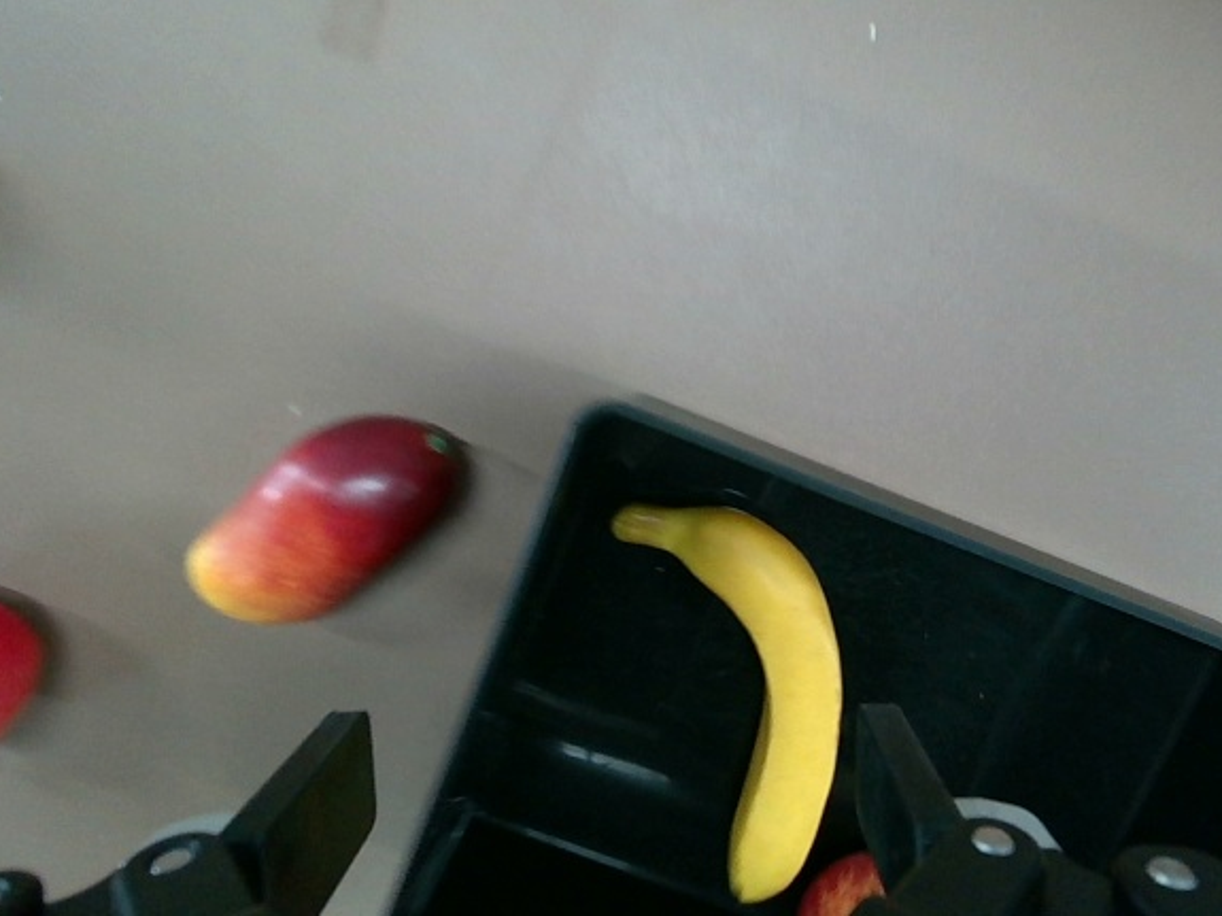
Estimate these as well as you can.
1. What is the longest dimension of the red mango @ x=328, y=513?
approx. 11.5 centimeters
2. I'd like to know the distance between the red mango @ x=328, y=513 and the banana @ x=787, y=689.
approx. 20.0 centimeters
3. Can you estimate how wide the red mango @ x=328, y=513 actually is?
approx. 6.1 centimeters
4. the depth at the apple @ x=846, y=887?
approx. 36.3 centimeters
